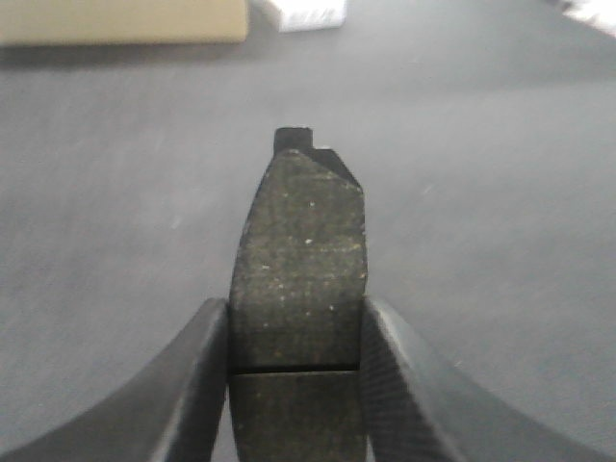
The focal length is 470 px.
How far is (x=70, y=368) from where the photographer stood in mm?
352

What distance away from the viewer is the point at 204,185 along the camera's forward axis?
1.752ft

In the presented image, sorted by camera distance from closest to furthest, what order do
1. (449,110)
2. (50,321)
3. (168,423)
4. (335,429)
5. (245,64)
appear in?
(168,423)
(335,429)
(50,321)
(449,110)
(245,64)

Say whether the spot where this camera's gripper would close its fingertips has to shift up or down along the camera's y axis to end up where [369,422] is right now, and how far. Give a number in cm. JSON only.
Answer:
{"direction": "down", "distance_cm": 1.9}

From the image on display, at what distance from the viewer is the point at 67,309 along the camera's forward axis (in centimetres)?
39.4

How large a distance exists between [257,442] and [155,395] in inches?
2.51

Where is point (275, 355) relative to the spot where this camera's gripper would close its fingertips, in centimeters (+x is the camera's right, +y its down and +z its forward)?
(-0.6, 1.0, 0.9)

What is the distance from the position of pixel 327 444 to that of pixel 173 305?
0.292m

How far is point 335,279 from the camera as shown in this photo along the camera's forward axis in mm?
132

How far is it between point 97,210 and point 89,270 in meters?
0.089

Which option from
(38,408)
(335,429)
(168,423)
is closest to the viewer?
(168,423)

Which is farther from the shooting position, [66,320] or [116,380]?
[66,320]

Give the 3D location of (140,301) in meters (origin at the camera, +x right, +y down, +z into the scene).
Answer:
(-0.132, 0.077, 0.401)

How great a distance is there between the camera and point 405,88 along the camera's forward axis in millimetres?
750

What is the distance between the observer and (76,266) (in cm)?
43.3

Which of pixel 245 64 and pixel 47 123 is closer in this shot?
pixel 47 123

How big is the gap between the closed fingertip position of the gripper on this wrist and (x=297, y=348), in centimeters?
1.2

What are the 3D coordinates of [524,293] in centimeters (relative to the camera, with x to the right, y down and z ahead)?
(19.7, 7.2, 41.5)

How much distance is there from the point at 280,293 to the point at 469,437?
7.3 centimetres

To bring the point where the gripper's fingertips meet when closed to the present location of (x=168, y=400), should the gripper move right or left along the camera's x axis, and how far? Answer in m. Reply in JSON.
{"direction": "left", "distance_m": 0.020}

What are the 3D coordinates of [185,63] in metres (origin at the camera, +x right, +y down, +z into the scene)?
(-0.191, -0.252, 0.817)

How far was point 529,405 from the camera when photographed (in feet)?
1.099

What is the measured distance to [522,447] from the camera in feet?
0.203

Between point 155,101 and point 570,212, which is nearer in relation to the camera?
point 570,212

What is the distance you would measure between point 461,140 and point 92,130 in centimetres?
48.4

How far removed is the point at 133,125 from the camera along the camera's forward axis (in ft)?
2.102

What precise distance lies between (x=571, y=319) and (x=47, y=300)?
1.429 ft
